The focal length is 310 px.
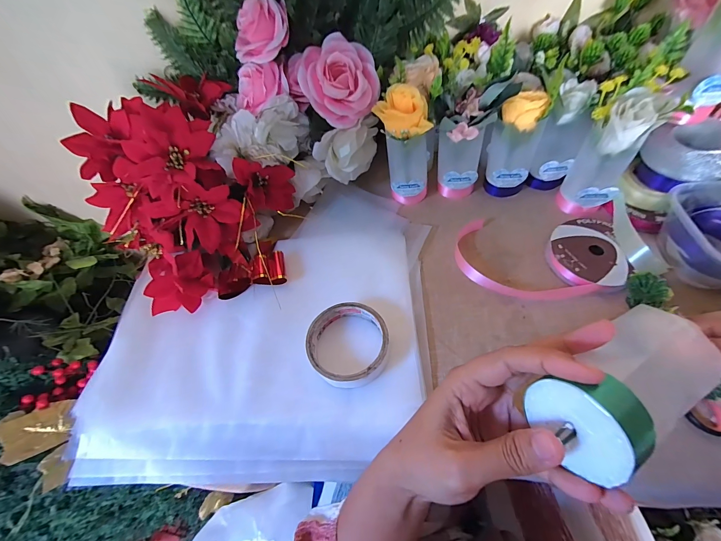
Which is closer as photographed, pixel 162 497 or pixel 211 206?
pixel 211 206

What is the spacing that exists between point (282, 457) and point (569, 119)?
18.94 inches

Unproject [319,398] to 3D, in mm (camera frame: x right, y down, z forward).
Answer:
(-42, 129, 313)

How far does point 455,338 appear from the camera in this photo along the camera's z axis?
340 mm

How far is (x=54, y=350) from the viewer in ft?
2.060

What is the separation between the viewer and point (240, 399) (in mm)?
327

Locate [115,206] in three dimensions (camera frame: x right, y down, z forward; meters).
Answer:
(-0.302, -0.079, 0.381)

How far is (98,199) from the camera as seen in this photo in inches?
14.59

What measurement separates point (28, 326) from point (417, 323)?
0.841 meters

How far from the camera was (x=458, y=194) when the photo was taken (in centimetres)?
46.2

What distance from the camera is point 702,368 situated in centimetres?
17.7

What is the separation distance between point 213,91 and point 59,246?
734mm

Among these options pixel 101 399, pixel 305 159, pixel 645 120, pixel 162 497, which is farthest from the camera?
pixel 162 497

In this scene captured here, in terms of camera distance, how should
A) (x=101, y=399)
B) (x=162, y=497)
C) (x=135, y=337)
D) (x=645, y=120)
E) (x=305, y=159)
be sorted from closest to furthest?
(x=645, y=120) → (x=101, y=399) → (x=135, y=337) → (x=305, y=159) → (x=162, y=497)

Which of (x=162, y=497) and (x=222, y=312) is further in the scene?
(x=162, y=497)

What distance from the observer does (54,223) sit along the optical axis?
32.85 inches

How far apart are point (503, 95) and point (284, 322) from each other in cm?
36.4

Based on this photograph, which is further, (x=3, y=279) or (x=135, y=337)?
(x=3, y=279)

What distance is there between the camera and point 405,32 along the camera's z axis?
0.374m

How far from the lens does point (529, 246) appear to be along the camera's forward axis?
1.283 ft

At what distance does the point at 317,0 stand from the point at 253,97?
13.2cm

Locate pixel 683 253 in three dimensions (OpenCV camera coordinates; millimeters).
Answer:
(346, -18, 332)

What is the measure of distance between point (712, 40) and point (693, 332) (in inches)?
13.37
